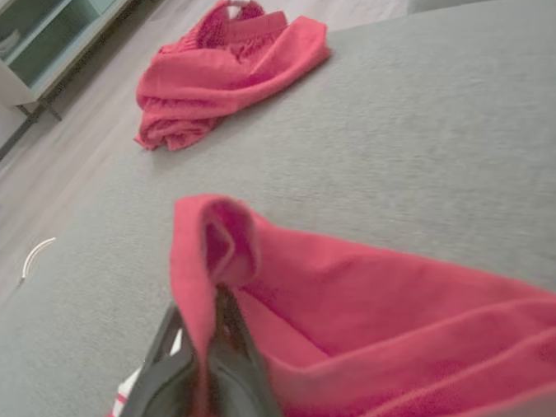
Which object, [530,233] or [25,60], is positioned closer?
[530,233]

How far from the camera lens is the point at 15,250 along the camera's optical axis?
1.28 metres

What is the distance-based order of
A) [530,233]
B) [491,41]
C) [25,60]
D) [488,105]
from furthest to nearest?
1. [25,60]
2. [491,41]
3. [488,105]
4. [530,233]

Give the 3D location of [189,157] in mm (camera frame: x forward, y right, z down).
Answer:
(378, -82, -47)

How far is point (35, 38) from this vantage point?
6.162ft

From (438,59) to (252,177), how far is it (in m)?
0.14

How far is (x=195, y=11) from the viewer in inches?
75.91

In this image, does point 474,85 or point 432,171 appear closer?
point 432,171

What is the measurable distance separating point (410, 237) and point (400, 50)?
0.601 ft

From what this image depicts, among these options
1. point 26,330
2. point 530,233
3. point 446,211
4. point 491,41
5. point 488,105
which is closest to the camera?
point 530,233

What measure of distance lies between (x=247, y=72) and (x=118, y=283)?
8.29 inches

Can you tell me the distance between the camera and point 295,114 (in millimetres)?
342

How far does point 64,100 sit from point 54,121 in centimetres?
18.3

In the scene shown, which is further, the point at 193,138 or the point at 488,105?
the point at 193,138

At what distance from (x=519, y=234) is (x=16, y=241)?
1.53 metres

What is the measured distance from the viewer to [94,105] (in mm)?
1806

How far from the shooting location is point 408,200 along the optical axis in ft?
0.76

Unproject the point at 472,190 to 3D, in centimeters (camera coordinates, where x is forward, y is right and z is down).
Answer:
(22.1, 9.3, -0.7)

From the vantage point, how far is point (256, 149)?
0.33m

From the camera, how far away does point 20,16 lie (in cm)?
184.5

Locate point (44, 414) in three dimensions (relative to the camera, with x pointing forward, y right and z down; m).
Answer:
(0.265, -0.176, 0.155)

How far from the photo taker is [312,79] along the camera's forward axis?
0.37 meters

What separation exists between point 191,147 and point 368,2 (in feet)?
3.37
